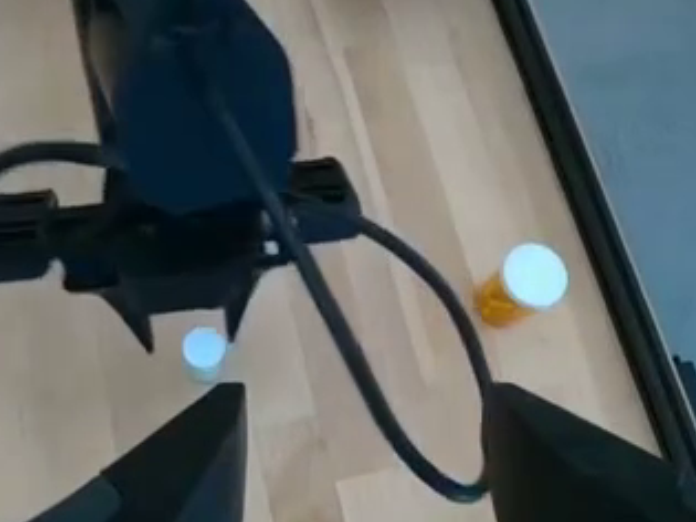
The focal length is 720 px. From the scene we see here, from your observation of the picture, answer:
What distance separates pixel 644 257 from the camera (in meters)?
1.668

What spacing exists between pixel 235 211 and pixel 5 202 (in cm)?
12.5

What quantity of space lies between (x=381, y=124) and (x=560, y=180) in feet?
0.512

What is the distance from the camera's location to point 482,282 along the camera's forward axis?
1.842 ft

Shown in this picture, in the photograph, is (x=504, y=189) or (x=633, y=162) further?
(x=633, y=162)

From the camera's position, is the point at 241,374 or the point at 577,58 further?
the point at 577,58

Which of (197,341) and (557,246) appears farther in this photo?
(557,246)

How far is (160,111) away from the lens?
223mm

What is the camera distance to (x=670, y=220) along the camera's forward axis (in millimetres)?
1721

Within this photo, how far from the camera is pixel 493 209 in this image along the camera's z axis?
58.8 cm

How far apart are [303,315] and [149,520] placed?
1.508 ft

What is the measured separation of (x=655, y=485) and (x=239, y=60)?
0.612 feet

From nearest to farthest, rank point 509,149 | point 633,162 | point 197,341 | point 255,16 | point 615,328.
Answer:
point 255,16 → point 197,341 → point 615,328 → point 509,149 → point 633,162

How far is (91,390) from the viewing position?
1.549 ft

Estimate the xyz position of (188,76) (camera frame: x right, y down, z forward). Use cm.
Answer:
(-5.0, -5.7, 22.1)

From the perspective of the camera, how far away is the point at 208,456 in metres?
0.079

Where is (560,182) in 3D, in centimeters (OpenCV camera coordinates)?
(17.4, -6.4, 61.0)

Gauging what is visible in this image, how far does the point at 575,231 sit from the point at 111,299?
0.394 meters

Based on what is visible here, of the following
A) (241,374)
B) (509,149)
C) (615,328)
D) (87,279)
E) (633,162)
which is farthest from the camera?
(633,162)

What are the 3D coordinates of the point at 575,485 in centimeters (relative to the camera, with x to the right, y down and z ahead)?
(2.4, 2.4, 7.7)

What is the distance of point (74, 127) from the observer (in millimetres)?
542

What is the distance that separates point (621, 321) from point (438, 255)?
151 millimetres

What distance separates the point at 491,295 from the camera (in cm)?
52.3
